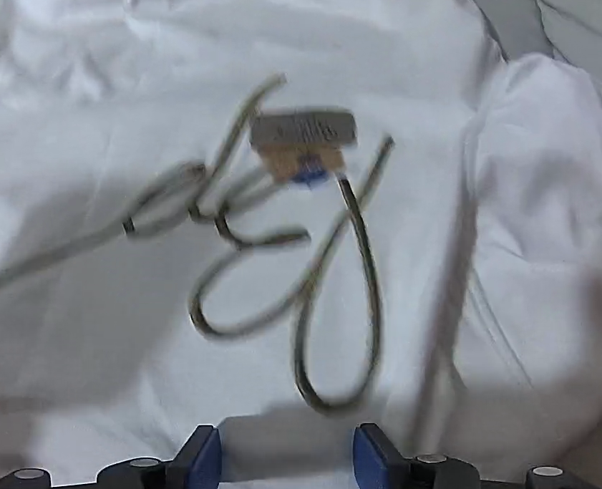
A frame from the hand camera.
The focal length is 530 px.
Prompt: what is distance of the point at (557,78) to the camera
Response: About 221 mm

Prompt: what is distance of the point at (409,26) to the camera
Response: About 296 mm

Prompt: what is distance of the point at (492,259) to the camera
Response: About 180 mm

